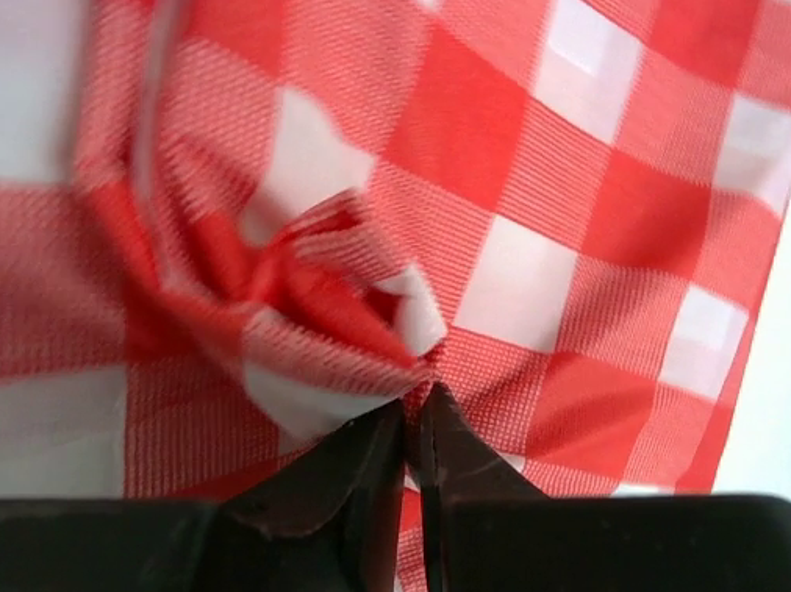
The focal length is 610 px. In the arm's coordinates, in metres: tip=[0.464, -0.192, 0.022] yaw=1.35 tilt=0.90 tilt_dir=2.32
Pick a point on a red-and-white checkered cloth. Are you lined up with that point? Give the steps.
Red-and-white checkered cloth: pixel (252, 174)
Going straight down, the gripper lands at: (422, 393)
Error right in the image ≈ -0.041 m
Error up in the image ≈ 0.051 m
Image right, in the arm's axes = (cos(yaw), sin(yaw)) = (cos(1.35), sin(1.35)) = (0.219, 0.976)
Image up, in the arm's axes = (-sin(yaw), cos(yaw)) = (-0.976, 0.219)
Move = error right * image right + error up * image up = -0.041 * (0.219, 0.976) + 0.051 * (-0.976, 0.219) = (-0.059, -0.029) m
Target = tip + move = (0.464, -0.192) + (-0.059, -0.029) = (0.405, -0.221) m
Distance to move = sqrt((-0.059)^2 + (-0.029)^2) = 0.066 m
Lined up (within 0.02 m)? 0.066 >= 0.02, so no
